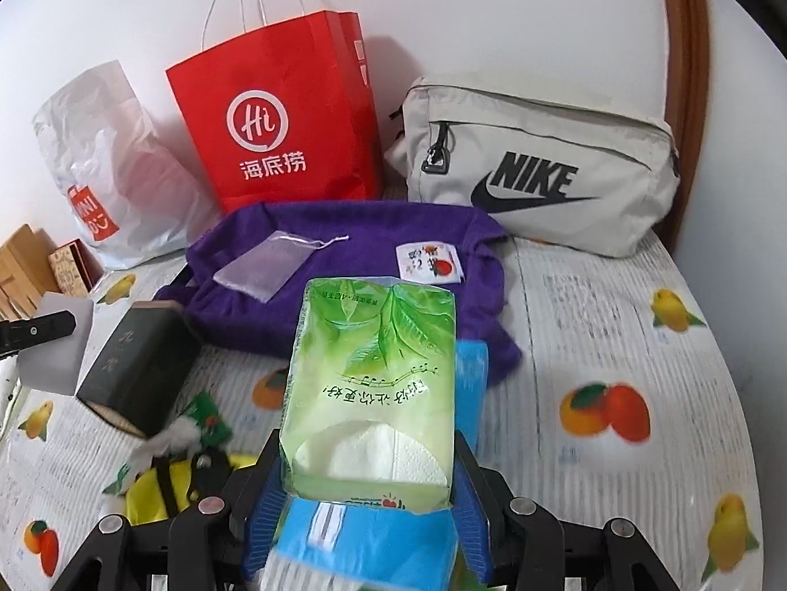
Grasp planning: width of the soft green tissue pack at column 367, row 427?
5.3 cm
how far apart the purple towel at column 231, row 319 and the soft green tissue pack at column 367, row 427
23.5 cm
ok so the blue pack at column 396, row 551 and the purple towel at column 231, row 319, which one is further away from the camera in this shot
the purple towel
